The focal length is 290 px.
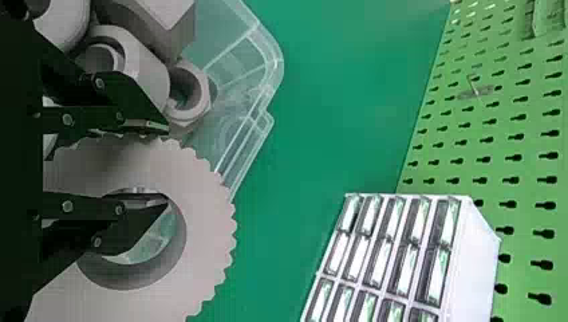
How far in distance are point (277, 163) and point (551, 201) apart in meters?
0.446

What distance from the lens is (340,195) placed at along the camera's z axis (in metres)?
0.566

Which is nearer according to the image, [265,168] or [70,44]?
[70,44]

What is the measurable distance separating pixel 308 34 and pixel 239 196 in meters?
0.336

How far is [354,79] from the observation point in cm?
62.0

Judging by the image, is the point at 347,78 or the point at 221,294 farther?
the point at 347,78

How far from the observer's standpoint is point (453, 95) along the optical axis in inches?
28.75

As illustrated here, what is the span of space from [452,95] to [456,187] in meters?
0.276

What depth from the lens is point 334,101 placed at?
1.887 ft

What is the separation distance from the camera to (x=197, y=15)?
0.308m

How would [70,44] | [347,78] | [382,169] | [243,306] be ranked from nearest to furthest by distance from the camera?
[70,44] < [243,306] < [347,78] < [382,169]

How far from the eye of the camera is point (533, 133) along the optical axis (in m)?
0.540

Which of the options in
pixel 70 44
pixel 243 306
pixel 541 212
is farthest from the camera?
pixel 541 212

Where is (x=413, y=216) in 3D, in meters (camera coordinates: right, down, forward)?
(0.198, 0.082, 0.446)

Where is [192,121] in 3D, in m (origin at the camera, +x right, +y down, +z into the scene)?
(-0.109, -0.050, 0.340)

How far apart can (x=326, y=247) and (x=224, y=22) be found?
0.405 meters

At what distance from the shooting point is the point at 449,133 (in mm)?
672

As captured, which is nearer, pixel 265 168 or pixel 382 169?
pixel 265 168

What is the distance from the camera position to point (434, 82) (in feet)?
2.636

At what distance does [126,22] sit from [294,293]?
440 mm

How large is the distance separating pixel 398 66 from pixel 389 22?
0.368 feet

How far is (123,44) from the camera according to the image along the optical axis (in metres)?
0.257

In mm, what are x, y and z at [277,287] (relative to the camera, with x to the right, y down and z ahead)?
(-12, 198, 461)
